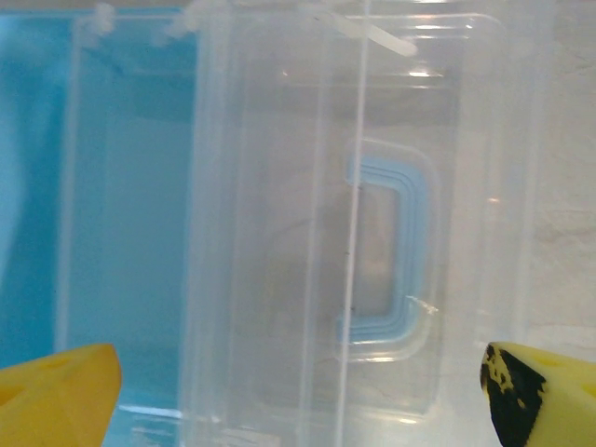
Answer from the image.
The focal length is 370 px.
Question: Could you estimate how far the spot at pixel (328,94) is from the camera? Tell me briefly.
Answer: It's 26.1 centimeters away.

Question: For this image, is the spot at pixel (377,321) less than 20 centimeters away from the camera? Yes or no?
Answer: no

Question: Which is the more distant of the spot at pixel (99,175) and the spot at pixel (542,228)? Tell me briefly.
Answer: That's the spot at pixel (99,175).

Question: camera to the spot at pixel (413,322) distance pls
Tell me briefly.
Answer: I'd estimate 25.5 centimeters.

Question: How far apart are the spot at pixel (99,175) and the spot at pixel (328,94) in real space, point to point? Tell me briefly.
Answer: 18.6 centimeters or so.

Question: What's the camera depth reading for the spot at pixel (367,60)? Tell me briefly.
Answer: About 25.7 centimeters.

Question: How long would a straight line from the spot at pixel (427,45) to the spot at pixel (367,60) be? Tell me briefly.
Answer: I'd say 4.2 centimeters.

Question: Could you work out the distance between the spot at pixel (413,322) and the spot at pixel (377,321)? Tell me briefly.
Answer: About 2.5 centimeters apart.

